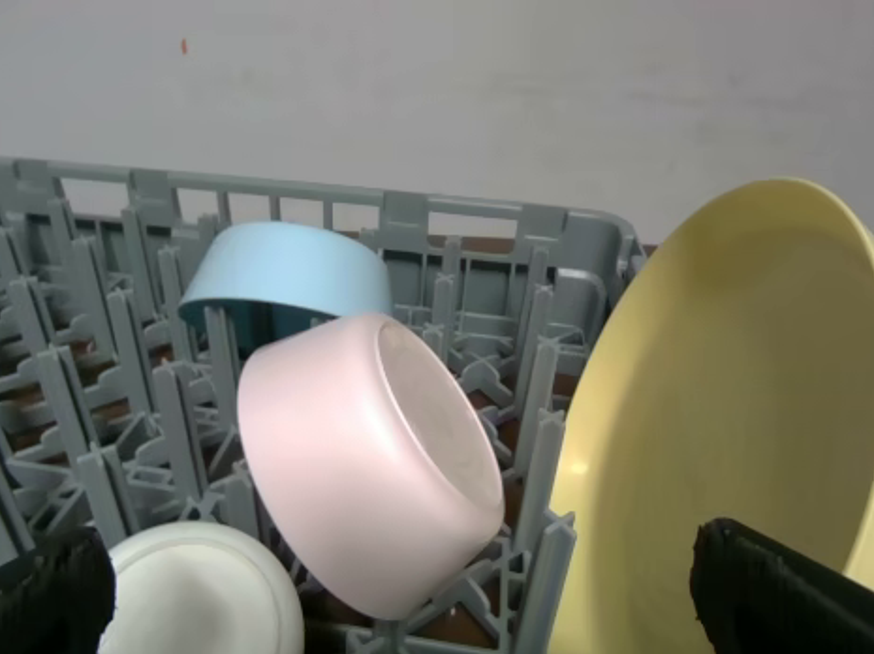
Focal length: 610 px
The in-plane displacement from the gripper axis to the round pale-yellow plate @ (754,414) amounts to 4.7 in to the right and 1.5 in down.
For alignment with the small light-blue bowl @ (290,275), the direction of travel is left.
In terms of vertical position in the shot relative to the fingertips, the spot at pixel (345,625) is further down.
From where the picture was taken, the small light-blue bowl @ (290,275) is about 10.2 in away.
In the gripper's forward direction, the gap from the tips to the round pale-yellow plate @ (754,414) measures 4.0 in.
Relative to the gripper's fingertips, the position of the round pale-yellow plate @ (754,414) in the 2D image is higher.
